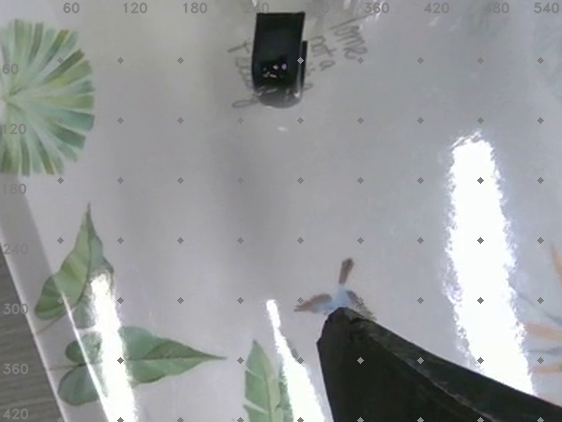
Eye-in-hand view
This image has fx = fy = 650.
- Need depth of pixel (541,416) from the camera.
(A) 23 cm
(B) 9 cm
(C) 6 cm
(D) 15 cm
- B
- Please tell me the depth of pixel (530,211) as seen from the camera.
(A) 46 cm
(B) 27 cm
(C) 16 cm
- B
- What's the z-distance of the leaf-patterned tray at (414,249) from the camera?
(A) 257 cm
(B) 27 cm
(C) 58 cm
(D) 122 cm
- B
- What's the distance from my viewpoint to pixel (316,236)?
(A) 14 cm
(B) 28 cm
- B
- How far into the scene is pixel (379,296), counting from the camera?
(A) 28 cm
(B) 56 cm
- A
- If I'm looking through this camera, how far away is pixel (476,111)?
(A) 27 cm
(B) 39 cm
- A
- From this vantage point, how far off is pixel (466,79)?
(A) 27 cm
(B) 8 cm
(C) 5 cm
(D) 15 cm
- A
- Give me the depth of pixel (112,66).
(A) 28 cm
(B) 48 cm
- A
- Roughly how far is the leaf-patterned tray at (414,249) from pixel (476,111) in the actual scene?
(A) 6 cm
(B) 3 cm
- A
